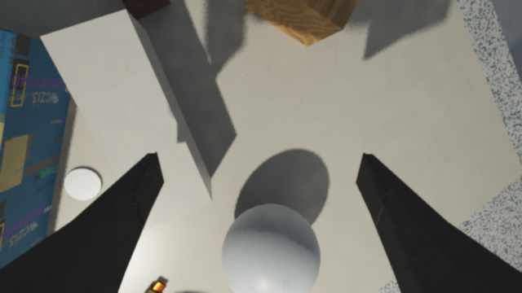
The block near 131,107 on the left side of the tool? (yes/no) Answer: Yes
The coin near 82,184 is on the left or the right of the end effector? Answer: left
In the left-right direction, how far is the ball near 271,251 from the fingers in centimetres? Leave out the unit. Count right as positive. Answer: 0.6
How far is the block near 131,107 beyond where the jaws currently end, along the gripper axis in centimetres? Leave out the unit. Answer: 2.7
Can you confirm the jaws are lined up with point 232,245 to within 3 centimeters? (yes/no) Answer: No
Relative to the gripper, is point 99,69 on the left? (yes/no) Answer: Yes
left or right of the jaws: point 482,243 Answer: right
